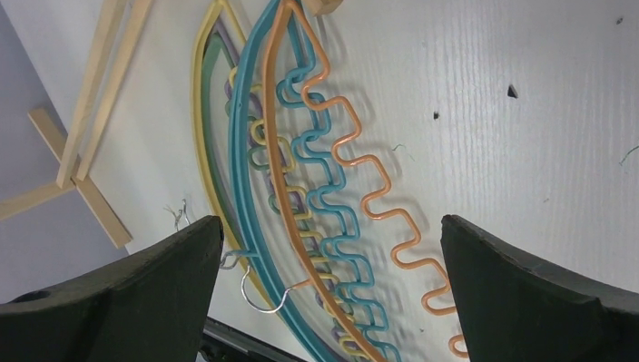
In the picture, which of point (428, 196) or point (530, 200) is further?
point (428, 196)

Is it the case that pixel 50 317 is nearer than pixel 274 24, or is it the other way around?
pixel 50 317

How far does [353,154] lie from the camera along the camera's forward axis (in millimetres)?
308

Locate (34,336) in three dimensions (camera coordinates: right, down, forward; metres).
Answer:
(-0.042, 0.023, 0.059)

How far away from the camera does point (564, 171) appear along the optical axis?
0.220 metres

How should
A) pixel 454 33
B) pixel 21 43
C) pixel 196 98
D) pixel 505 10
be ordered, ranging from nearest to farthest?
pixel 505 10 < pixel 454 33 < pixel 196 98 < pixel 21 43

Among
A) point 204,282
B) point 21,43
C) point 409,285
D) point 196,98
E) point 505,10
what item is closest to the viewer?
point 204,282

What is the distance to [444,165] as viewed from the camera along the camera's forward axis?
264 mm

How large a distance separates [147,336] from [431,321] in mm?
298

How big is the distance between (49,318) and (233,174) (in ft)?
0.996

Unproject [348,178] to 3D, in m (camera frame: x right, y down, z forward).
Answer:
(0.024, -0.002, 0.321)

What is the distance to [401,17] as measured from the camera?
0.776 ft

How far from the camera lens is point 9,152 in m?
0.659

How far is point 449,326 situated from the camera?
330 millimetres

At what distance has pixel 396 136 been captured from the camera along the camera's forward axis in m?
0.277

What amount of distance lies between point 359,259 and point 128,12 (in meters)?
0.300

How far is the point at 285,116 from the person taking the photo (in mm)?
327

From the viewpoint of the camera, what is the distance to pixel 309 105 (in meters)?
0.288

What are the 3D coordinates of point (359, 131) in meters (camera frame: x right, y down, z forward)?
(0.029, -0.035, 0.276)

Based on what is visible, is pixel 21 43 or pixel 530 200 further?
pixel 21 43

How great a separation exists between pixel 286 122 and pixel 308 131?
0.100ft

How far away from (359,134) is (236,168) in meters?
0.135

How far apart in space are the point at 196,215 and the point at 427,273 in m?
0.315
